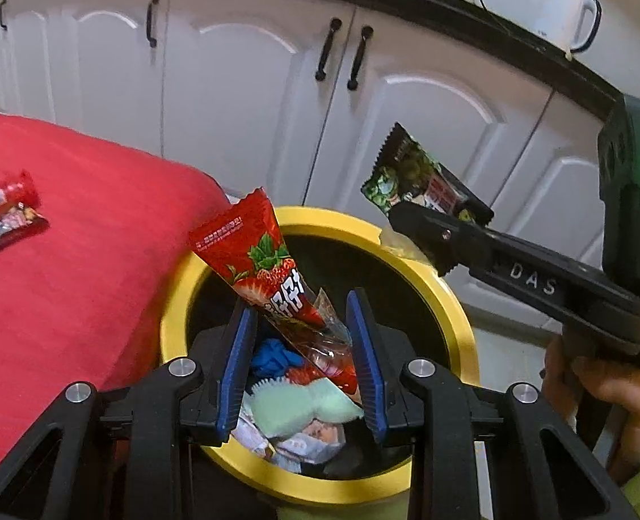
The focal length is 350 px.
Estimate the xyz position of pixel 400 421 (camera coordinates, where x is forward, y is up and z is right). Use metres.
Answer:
(0.070, -0.036, 0.018)

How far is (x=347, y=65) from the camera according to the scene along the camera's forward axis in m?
0.560

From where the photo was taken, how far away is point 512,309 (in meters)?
0.888

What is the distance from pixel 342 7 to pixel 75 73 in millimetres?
752

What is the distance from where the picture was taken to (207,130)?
28.71 inches

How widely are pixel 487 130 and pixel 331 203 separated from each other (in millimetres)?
379

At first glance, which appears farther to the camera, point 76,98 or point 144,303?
point 76,98

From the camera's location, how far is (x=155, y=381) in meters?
0.073

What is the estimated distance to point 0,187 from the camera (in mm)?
174

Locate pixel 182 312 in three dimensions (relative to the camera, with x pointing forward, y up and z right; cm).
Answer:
(23.6, -3.9, -9.7)

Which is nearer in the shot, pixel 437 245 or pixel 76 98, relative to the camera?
pixel 437 245

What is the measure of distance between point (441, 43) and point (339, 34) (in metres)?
0.183

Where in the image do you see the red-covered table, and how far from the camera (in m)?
[71,257], 0.187 m

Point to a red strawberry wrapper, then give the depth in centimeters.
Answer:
[267,271], 10.8 centimeters

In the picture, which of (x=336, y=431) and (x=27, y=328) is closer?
(x=27, y=328)

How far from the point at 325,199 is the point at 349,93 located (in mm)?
259

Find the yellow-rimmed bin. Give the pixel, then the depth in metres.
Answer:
(454,313), 0.323 metres

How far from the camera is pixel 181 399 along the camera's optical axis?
0.239 feet

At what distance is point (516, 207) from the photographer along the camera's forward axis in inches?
26.27

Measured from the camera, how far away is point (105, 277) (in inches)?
7.43
